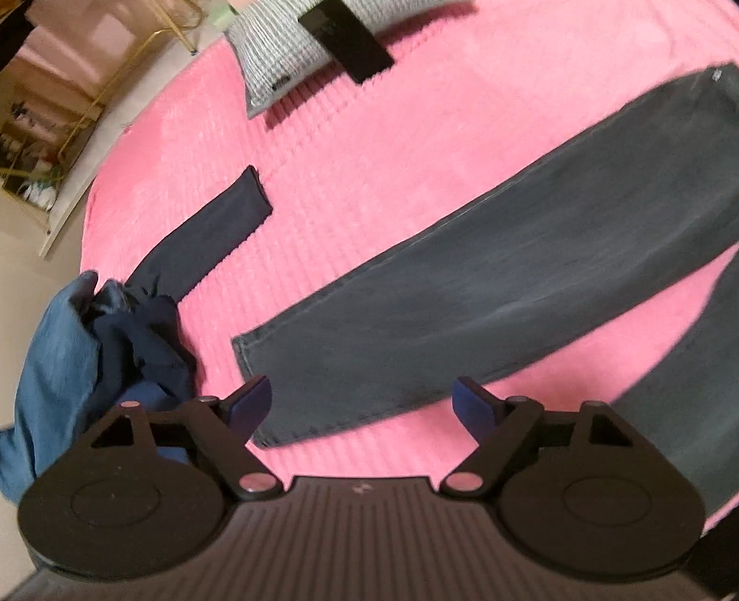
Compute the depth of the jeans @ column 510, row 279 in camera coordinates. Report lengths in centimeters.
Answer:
The depth is 31.6 centimeters.
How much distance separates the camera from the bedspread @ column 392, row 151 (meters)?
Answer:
Looks like 0.412 meters.
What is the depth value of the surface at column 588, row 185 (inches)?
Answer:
The surface at column 588, row 185 sits about 11.8 inches away.
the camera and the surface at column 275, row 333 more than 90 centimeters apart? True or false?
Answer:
false
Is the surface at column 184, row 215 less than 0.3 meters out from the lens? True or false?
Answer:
false
